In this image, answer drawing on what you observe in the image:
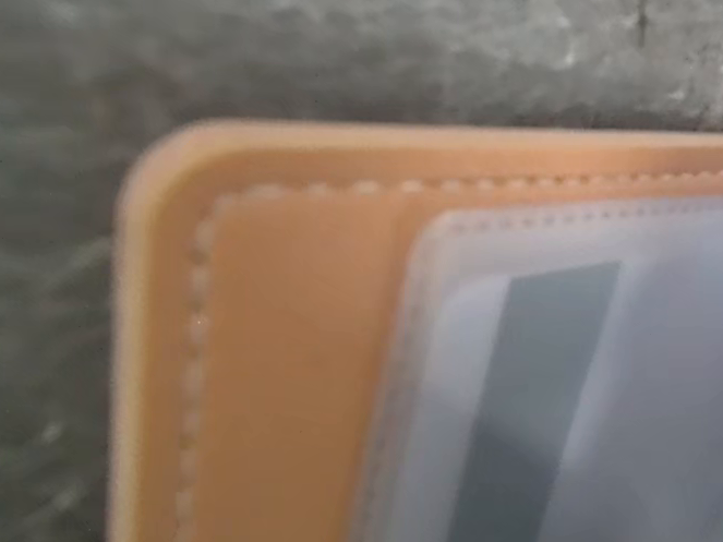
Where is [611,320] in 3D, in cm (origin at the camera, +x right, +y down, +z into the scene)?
(2.5, 0.5, 7.3)

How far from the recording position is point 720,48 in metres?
0.064

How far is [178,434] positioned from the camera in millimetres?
60

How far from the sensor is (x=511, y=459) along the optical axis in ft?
0.248

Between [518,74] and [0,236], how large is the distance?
0.034 meters

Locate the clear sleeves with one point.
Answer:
(609, 314)

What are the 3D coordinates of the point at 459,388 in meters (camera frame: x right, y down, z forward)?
(0.009, 0.010, 0.069)

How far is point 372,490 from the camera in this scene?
70mm

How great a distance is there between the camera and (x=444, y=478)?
2.86 inches

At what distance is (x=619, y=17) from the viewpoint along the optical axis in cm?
5.8

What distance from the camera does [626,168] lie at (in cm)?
6.5

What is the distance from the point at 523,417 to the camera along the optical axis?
7.4cm

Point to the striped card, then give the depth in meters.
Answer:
(525, 426), 0.074 meters

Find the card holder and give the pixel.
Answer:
[257, 404]
